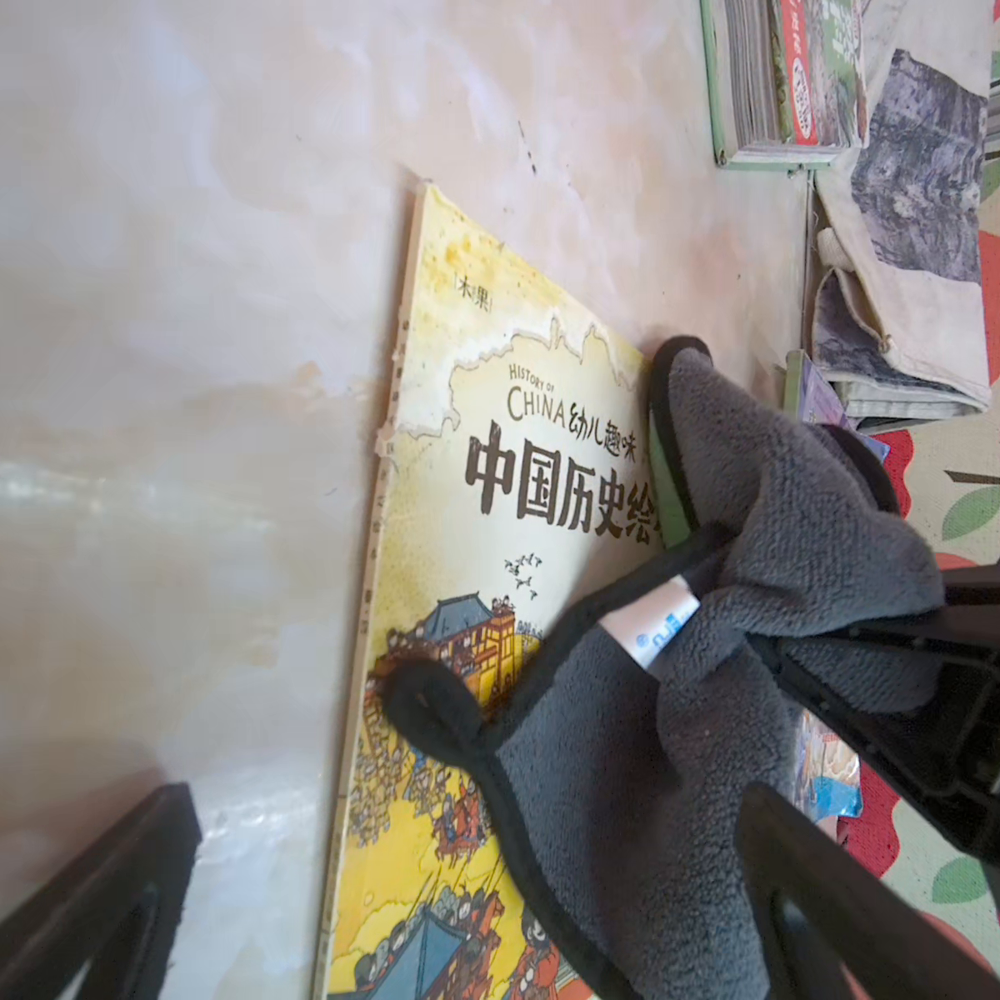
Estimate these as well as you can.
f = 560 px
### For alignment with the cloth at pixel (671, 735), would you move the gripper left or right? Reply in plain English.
For alignment with the cloth at pixel (671, 735), the direction of travel is right.

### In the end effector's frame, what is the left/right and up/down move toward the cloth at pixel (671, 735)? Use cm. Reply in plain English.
Aligning the claw with the cloth at pixel (671, 735) in the tool frame takes 6.2 centimetres right and 5.1 centimetres down.

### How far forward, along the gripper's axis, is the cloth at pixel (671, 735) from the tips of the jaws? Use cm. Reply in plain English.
The axial distance from the jaws to the cloth at pixel (671, 735) is 5.8 centimetres.

